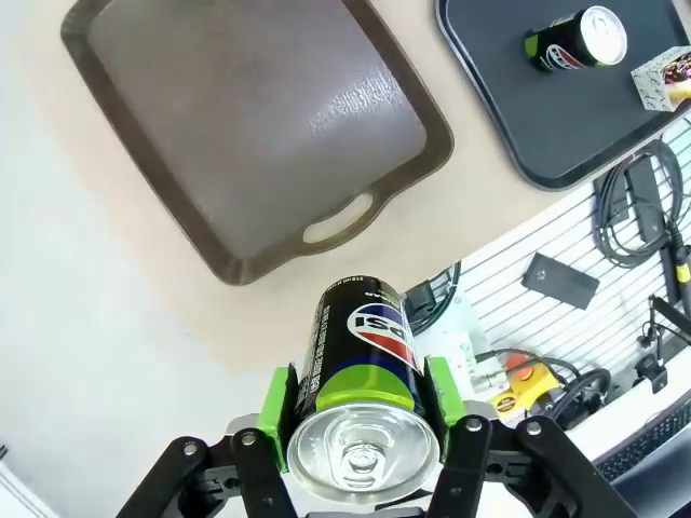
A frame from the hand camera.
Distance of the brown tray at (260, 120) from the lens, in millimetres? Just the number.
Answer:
372
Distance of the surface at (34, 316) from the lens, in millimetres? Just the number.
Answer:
471
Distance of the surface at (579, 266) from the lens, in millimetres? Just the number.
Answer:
597
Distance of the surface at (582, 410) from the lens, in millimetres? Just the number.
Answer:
666
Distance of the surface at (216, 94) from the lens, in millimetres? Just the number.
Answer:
361
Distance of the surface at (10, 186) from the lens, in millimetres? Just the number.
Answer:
393
